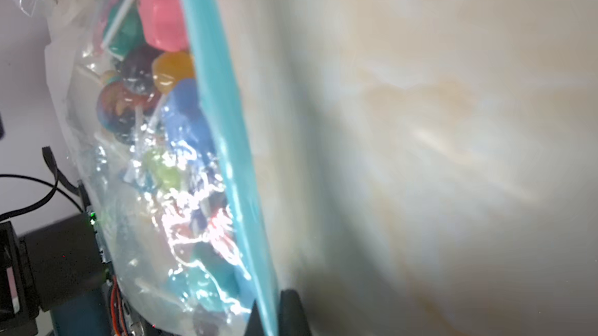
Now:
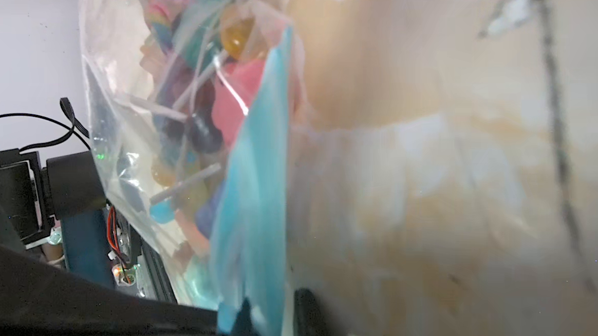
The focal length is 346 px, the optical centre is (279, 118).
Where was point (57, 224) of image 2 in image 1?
[44, 316]
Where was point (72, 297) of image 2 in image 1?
moved
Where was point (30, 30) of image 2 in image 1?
out of view
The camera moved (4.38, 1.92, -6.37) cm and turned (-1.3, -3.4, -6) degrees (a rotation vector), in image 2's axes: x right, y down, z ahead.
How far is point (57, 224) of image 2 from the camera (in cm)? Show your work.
Match in image 1: (44, 316)
Lens distortion: small, but non-square pixels can throw off triangulation
Depth by eye ≈ 36.6 cm
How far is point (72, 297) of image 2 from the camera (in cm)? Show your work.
Match in image 1: it moved, so can't triangulate
Depth by eye ≈ 8.9 cm
